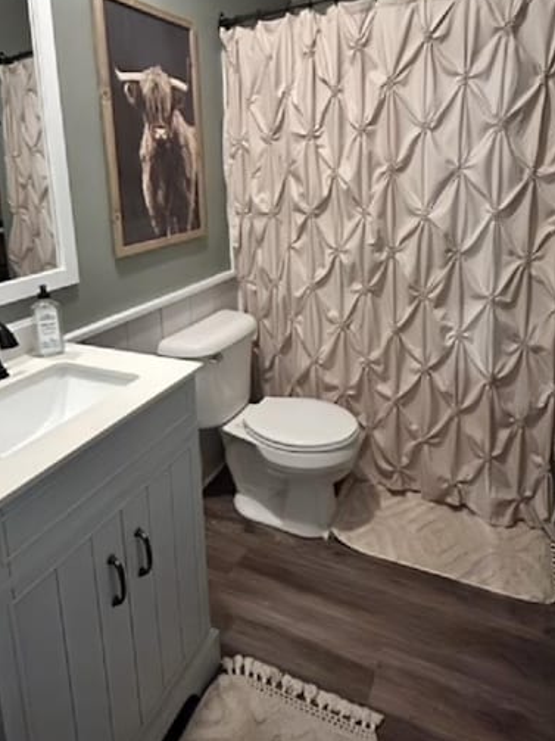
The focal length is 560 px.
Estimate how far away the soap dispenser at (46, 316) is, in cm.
149.1
